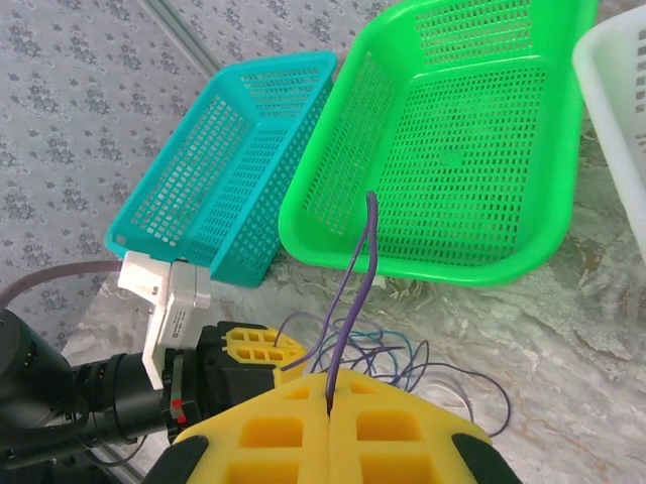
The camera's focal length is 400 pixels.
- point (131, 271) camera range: 0.232 metres.
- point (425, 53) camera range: 0.531 metres.
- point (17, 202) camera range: 0.642 metres.
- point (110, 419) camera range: 0.250 metres.
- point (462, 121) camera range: 0.479 metres.
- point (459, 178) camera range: 0.443 metres.
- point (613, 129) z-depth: 0.276 metres.
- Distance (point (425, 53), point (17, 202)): 0.679 metres.
